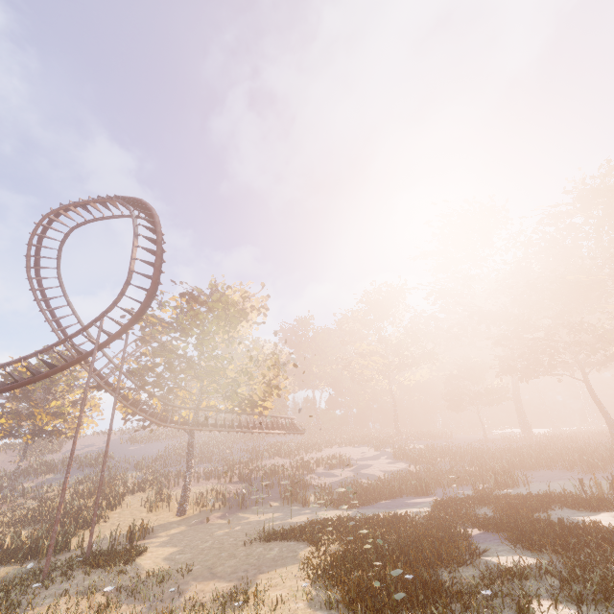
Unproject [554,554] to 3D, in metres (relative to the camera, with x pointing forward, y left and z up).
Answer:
(8.51, -6.87, -6.85)

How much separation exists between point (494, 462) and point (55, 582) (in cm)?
3429

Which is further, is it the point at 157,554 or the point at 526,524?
the point at 157,554

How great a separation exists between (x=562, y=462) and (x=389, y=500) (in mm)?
19914

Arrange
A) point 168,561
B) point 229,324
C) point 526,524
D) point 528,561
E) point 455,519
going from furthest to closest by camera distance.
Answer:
point 229,324 → point 455,519 → point 168,561 → point 526,524 → point 528,561

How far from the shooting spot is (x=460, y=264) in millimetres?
57656

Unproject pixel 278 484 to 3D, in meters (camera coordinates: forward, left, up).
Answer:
(29.28, 2.70, -16.97)

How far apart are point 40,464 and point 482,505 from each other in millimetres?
54428

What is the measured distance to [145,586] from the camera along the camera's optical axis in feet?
38.2

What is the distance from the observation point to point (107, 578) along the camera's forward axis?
1234 cm

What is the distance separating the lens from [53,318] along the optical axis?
24.6 meters

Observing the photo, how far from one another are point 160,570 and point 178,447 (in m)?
40.1

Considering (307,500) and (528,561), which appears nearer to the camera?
(528,561)

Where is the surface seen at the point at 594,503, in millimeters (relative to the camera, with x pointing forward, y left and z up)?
(13711, -12833, -8762)

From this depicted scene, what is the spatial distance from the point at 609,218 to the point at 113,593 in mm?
59149

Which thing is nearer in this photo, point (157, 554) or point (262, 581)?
point (262, 581)

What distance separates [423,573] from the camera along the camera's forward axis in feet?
27.0

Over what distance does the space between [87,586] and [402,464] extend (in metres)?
30.8

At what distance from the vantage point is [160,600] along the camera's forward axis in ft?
34.4

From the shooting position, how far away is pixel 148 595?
1050cm

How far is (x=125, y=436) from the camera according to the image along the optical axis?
64000mm

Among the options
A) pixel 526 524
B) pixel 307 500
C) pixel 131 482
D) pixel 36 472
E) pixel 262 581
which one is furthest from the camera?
pixel 36 472

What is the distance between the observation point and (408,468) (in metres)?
33.5
